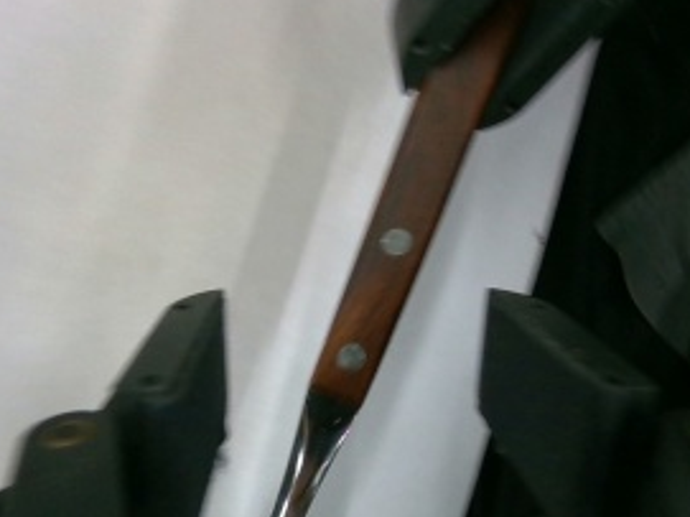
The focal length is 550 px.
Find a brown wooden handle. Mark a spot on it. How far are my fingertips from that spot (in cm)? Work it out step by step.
Where the fingertips would meet: at (357, 330), depth ≈ 11.4 cm
Brown wooden handle: at (459, 87), depth ≈ 11.8 cm
Ahead = object depth - fingertip depth = 11.8 - 11.4 = 0.4 cm
Right of the fingertips ≈ 2.2 cm
Down from the fingertips ≈ -5.1 cm
Total distance = sqrt(ahead^2 + right^2 + down^2) = sqrt(0.4^2 + 2.2^2 + (-5.1)^2) = 5.6 cm
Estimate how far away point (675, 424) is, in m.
0.067
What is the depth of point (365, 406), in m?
0.172
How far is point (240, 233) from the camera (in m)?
0.172
